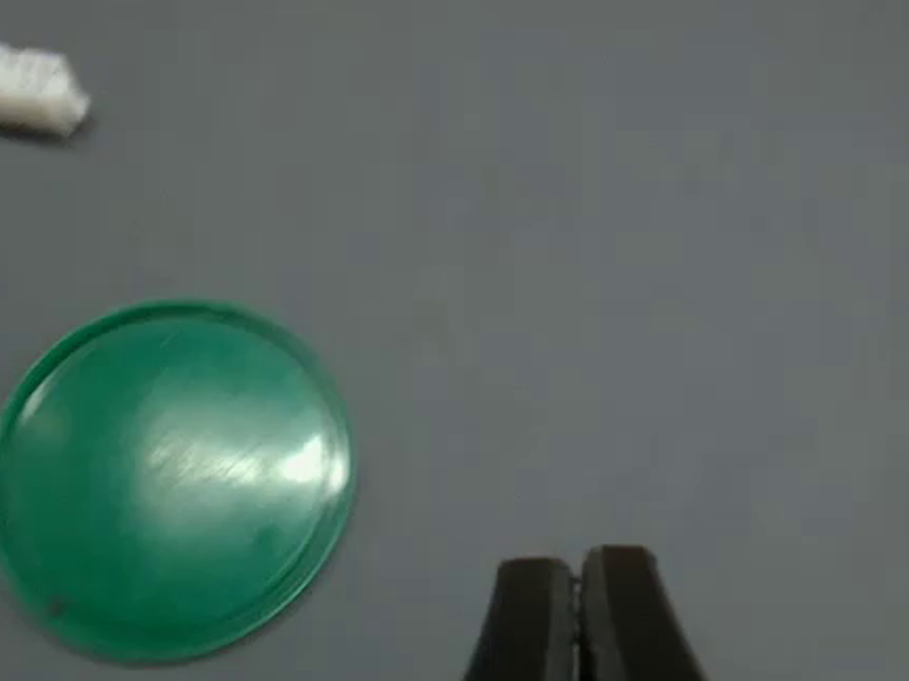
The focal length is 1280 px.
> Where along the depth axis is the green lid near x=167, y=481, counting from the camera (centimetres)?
Approximately 32.2 centimetres.
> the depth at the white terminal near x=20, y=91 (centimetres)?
It's roughly 33.3 centimetres from the lens.
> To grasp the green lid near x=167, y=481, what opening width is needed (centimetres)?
I'd say 8.9 centimetres.
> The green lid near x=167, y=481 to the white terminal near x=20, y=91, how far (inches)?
4.2 inches
